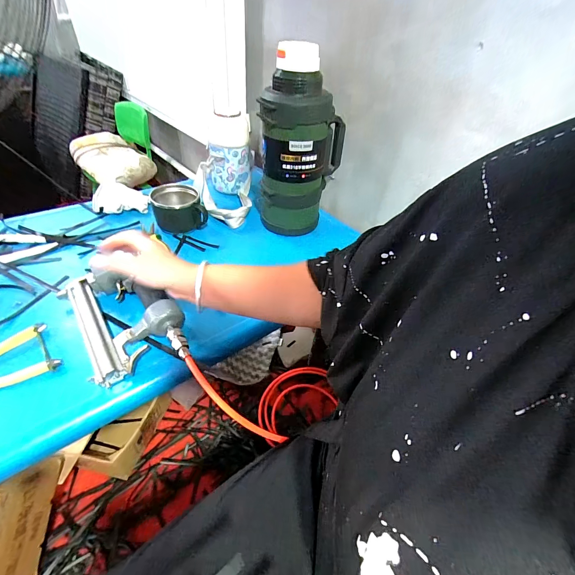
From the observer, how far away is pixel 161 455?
0.809m

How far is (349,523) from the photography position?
197 millimetres

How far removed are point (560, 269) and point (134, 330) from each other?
481 mm

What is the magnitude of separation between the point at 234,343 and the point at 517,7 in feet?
2.107

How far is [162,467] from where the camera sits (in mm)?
774

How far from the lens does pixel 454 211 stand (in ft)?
0.629

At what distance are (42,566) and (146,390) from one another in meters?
0.581

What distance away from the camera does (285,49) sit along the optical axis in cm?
53.0

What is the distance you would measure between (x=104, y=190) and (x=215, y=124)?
0.548m

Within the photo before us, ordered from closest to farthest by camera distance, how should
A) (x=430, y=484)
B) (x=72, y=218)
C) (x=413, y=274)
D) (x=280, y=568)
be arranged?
1. (x=430, y=484)
2. (x=413, y=274)
3. (x=280, y=568)
4. (x=72, y=218)

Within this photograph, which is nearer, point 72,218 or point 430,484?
point 430,484

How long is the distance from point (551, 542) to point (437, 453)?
0.051 metres

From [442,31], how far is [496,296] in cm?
58.0

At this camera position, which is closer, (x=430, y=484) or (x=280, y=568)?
(x=430, y=484)

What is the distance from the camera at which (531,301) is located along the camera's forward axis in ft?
0.472

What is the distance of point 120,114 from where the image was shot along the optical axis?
1655 mm

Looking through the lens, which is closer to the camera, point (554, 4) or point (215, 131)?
point (554, 4)

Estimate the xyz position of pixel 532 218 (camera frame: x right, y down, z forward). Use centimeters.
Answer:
(12.9, -3.7, 15.3)

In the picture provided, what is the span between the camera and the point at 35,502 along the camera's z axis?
1.863 ft

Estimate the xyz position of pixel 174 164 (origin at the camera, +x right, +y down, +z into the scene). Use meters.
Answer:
(-0.643, -0.702, 1.671)

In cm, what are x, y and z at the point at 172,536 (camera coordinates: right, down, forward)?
(-11.6, 25.2, 30.3)

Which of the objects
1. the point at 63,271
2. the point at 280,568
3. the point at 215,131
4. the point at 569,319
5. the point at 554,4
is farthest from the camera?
the point at 215,131

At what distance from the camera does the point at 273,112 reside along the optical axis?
55.6cm
